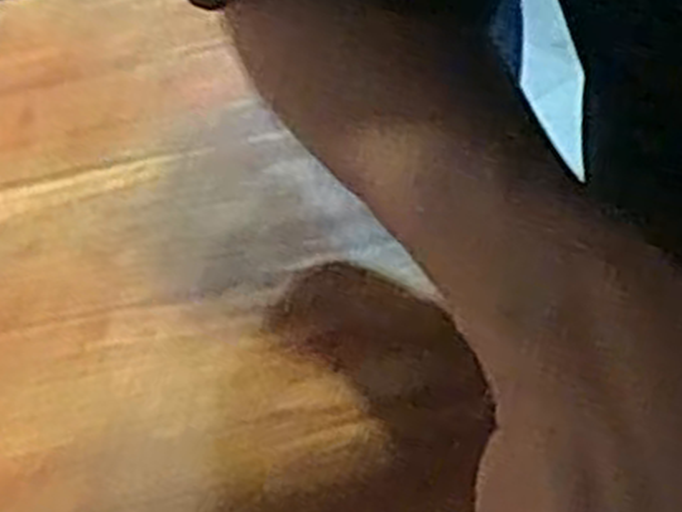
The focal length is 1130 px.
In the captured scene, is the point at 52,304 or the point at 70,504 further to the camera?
the point at 52,304

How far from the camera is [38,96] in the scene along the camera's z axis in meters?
0.604

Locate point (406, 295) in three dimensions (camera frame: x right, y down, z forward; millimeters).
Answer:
(27, 16, 466)

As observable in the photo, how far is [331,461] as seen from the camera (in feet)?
1.317

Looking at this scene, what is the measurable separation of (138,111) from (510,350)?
0.345 m

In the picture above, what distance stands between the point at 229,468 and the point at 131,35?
323 millimetres

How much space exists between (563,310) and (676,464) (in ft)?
0.156

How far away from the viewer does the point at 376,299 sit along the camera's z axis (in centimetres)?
46.8

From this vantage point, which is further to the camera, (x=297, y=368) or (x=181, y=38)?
(x=181, y=38)

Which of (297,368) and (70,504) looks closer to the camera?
(70,504)

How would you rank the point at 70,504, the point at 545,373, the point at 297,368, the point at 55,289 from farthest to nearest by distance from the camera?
the point at 55,289, the point at 297,368, the point at 70,504, the point at 545,373

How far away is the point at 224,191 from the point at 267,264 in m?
0.058

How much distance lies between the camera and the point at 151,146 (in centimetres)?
56.5

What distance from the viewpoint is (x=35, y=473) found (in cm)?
40.8

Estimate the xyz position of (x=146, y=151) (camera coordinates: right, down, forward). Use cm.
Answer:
(-9.7, -5.2, 56.2)

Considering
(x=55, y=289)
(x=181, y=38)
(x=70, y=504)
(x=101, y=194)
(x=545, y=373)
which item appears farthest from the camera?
(x=181, y=38)

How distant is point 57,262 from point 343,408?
0.536 ft

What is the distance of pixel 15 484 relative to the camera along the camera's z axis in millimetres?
405

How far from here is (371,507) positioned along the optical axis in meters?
0.385

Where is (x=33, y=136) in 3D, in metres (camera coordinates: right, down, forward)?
(-0.159, -0.062, 0.576)

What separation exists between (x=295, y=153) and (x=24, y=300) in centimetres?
14.6

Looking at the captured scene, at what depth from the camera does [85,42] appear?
2.102 feet

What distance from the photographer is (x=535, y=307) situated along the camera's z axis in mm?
293
